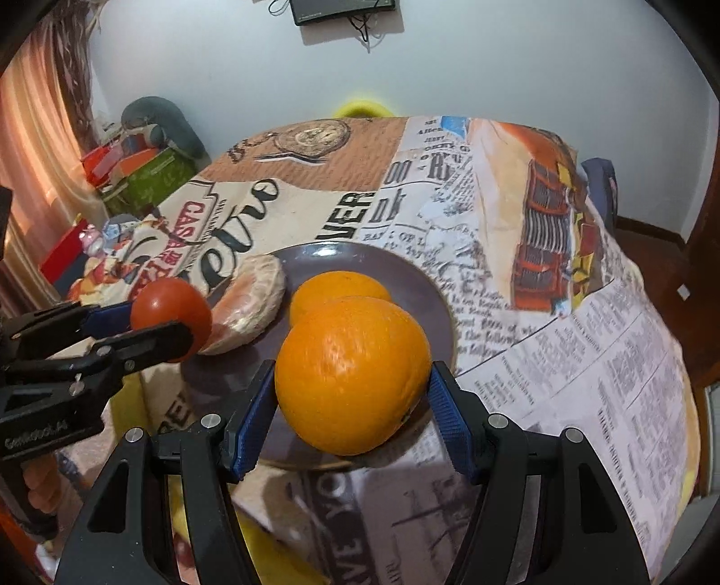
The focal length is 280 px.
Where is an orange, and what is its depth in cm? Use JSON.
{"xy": [353, 374], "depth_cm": 8.9}
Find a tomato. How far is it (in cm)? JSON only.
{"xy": [173, 311], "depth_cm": 11.9}
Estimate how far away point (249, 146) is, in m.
0.41
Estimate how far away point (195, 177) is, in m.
0.38
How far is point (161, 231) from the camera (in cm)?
32.3
